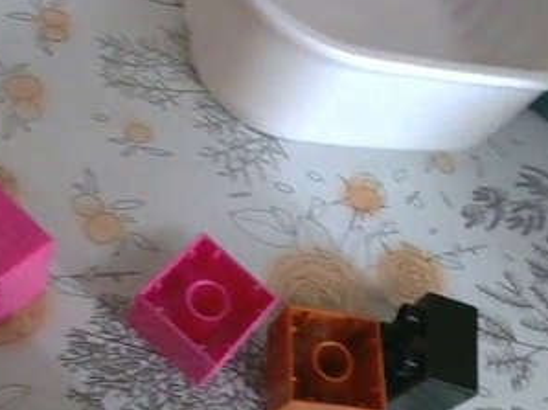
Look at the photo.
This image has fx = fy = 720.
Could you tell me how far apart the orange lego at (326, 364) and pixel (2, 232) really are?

The distance is about 104 mm.

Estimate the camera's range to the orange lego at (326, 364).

Roughly 223 mm from the viewpoint.

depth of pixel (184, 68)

286 mm or so.

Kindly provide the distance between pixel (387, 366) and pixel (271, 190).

Approximately 81 mm.

